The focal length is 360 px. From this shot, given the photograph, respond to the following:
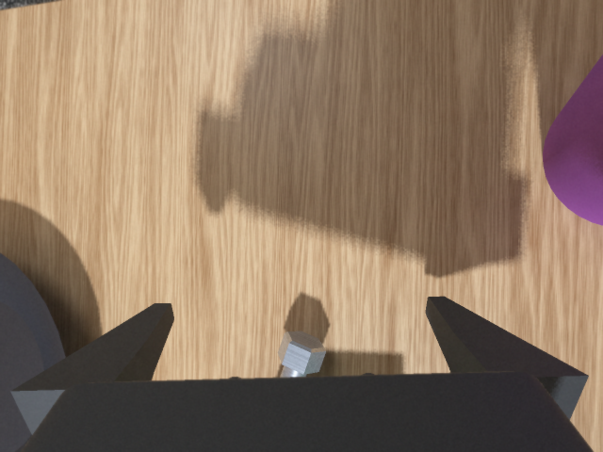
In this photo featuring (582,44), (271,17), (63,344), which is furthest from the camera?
(63,344)

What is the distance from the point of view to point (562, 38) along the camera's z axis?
154 millimetres

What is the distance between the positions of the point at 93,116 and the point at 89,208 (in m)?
0.055

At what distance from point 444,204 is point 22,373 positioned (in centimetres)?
26.3

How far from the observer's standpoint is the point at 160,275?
20.2 cm

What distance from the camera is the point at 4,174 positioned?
232 mm

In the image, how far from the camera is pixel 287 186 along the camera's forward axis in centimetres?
18.4

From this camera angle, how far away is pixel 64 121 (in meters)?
0.220

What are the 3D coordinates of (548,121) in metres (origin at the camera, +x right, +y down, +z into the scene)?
(0.107, -0.045, 0.155)

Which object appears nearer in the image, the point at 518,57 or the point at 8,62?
the point at 518,57

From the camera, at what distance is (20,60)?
23.0 cm

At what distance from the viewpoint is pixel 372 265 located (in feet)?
0.566

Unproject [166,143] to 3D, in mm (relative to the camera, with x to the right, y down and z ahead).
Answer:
(-76, -46, 202)

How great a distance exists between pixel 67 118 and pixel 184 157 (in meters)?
0.086

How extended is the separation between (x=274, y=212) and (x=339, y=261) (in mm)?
42

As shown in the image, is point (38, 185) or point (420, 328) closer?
point (420, 328)

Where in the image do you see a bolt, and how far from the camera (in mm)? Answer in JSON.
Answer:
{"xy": [301, 354], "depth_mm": 161}

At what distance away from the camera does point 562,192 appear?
14.3cm
